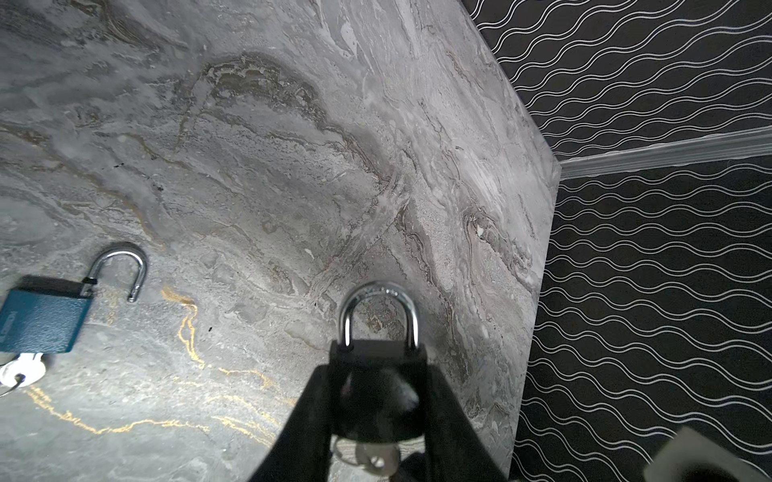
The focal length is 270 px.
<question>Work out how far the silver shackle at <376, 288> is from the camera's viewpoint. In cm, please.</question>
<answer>8.4 centimetres</answer>
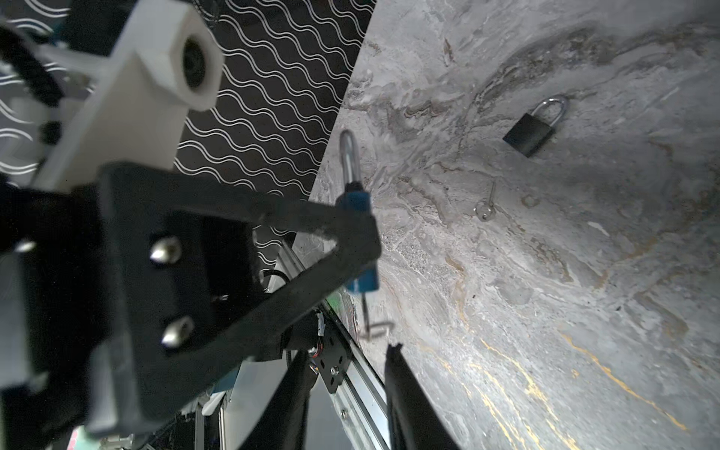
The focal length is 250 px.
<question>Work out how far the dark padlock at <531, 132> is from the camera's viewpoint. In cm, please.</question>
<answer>23.2 centimetres</answer>
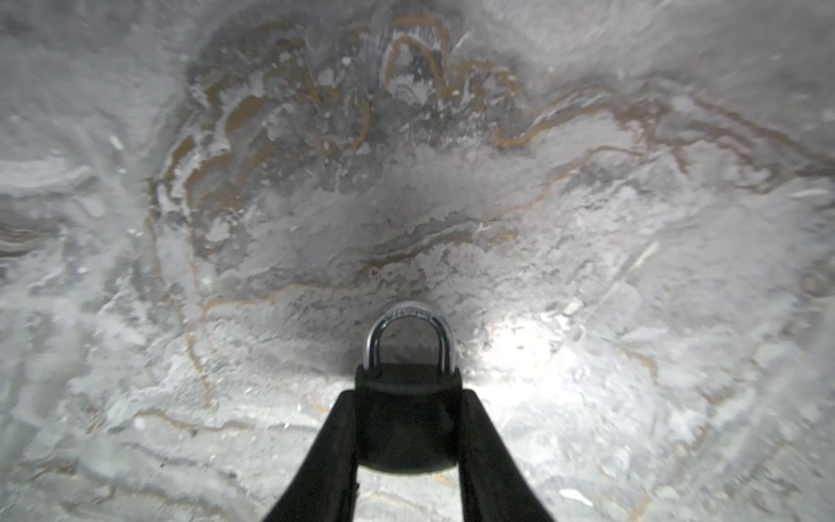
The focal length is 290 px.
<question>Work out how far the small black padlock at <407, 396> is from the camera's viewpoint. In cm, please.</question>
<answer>8.4 centimetres</answer>
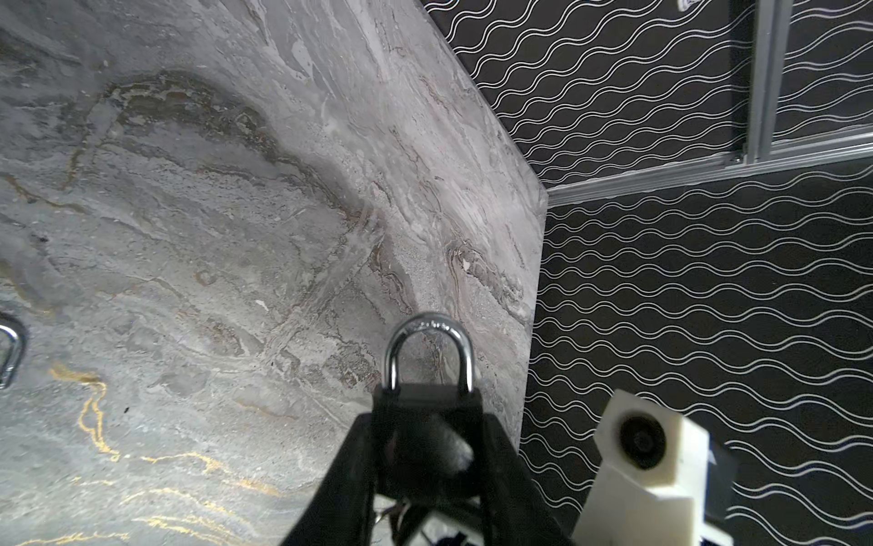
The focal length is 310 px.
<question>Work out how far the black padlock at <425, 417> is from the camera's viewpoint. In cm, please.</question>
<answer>8.3 centimetres</answer>
